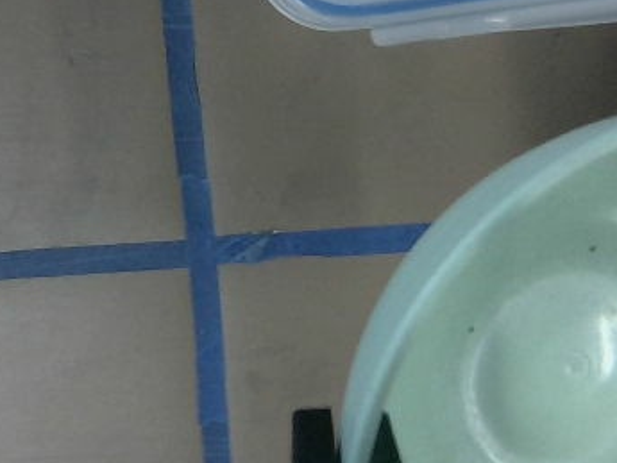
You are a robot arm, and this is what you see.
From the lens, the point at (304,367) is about 29.7 cm away.
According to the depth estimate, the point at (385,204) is 28.4 cm from the camera.
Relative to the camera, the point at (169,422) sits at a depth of 30.0 cm.
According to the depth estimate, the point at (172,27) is 26.7 cm from the camera.
